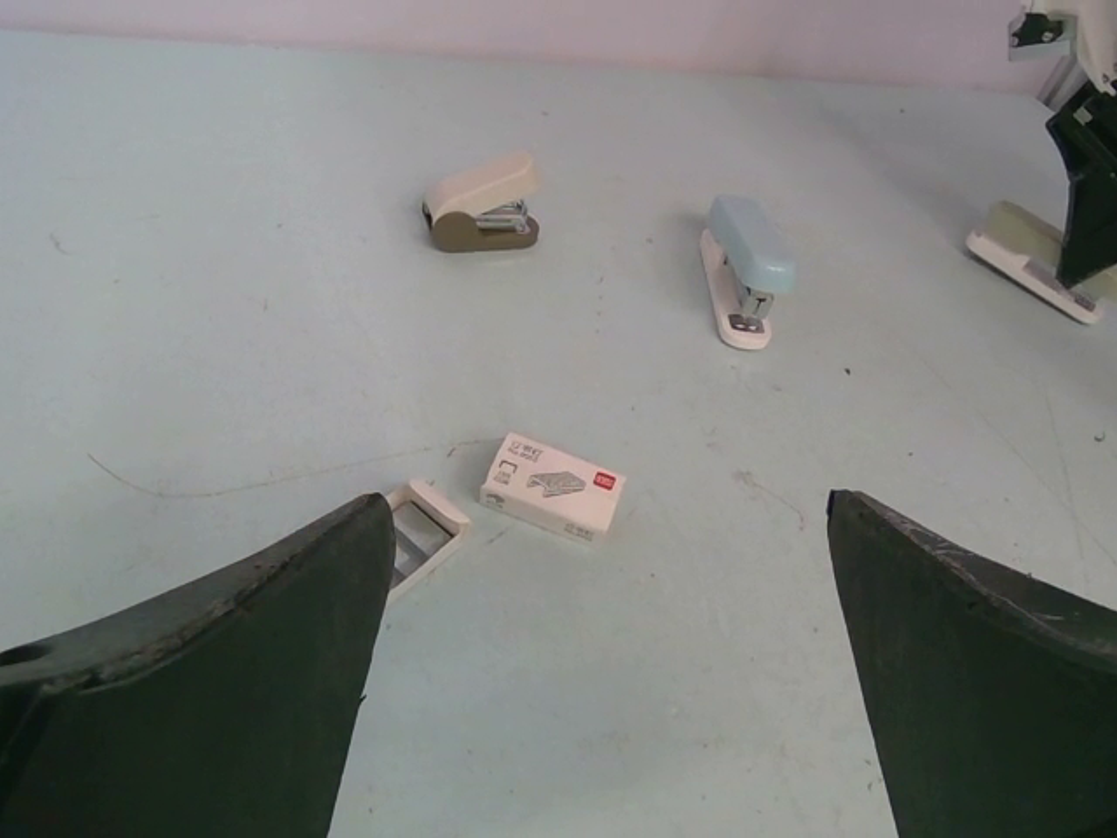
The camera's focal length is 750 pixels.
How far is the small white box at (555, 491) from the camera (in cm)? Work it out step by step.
Physical size ~ 5.4 cm
Opposite edges: (492, 466), (614, 514)
Size in the image = sqrt((614 - 492)**2 + (514 - 466)**2) = 131 px
Distance = focal length * physical size / size in the image = 750 * 5.4 / 131 = 30.9 cm
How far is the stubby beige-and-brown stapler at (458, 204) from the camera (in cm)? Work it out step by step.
Physical size ~ 5.7 cm
Opposite edges: (423, 207), (524, 200)
Size in the image = sqrt((524 - 423)**2 + (207 - 200)**2) = 101 px
Distance = focal length * physical size / size in the image = 750 * 5.7 / 101 = 42.3 cm
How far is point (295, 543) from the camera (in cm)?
11.4
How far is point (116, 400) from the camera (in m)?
0.312
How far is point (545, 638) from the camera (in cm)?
28.4
